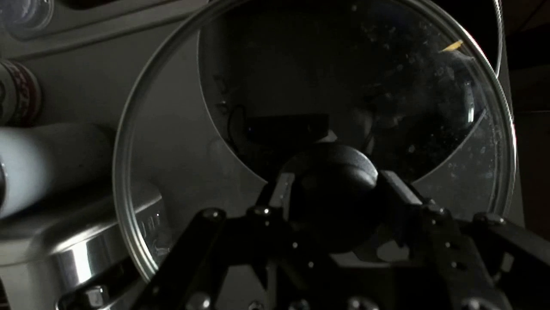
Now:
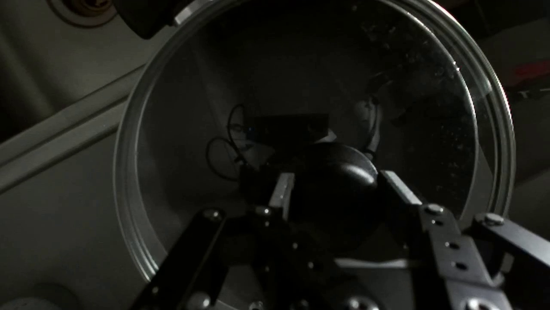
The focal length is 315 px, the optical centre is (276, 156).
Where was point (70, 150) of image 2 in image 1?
[155, 23]
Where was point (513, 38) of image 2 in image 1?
out of view
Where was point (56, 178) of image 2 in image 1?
[139, 43]
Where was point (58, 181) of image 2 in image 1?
[139, 46]
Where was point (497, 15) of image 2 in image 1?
out of view
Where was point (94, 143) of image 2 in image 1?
[175, 22]
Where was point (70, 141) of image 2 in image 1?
[157, 16]
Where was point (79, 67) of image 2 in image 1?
out of view
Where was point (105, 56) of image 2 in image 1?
out of view
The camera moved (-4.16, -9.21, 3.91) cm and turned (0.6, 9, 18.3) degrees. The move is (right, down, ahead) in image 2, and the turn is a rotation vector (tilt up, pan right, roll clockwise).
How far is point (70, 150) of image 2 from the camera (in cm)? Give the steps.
In image 1: (155, 23)
Lens distortion: small
With the camera's turn undone = (155, 23) rotated by (-0.6, -9, -18.3) degrees = (56, 72)
Shift in y = 72 − 150 = -78 px
Pixels from centre = 72 − 156 = -84 px
Depth = (focal length × move down − pixels from centre × move ahead) / shift = (315 × (-9.21) − (-84) × 3.91) / (-78) = (-2901.15 − (-328.44)) / (-78) = -2572.71 / (-78) = 33.0 cm
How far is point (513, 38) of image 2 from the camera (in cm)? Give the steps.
In image 1: out of view, so can't triangulate
Depth by eye ≈ 59.9 cm
